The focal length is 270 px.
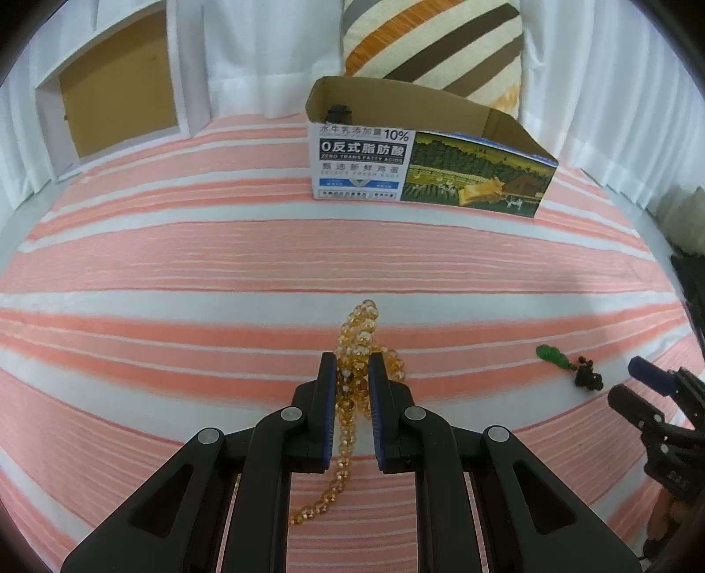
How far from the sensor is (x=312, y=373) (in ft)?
0.49

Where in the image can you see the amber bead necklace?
(357, 335)

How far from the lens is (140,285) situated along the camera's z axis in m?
0.17

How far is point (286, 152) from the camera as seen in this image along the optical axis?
322mm

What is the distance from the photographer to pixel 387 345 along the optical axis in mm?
164

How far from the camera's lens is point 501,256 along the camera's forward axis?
8.94 inches

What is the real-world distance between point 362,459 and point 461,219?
23.5 centimetres

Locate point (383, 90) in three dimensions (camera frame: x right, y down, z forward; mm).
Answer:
(48, -292, 315)

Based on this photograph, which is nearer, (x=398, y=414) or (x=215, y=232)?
(x=398, y=414)

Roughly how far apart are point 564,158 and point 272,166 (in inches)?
28.82

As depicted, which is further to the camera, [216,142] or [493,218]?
[216,142]

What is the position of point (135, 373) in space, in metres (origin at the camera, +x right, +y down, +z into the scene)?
(-0.141, 0.053, 0.132)

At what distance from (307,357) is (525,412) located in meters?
0.14

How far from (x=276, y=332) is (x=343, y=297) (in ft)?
0.17

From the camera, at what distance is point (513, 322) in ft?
0.59

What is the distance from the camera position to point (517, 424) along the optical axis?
0.13 meters

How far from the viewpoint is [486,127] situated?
13.85 inches

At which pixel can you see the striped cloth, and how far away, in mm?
(176, 273), 185 mm

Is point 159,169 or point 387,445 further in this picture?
point 159,169
